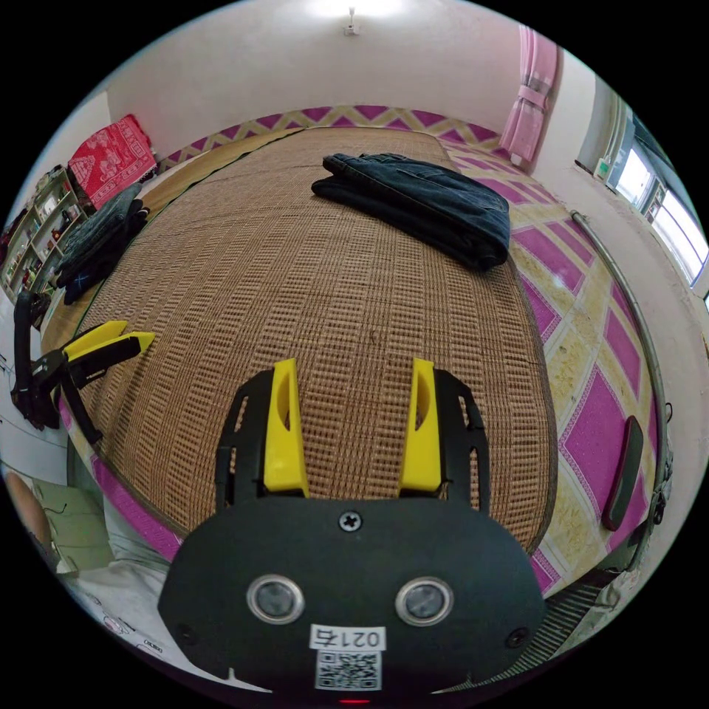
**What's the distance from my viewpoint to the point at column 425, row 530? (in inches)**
1.6 in

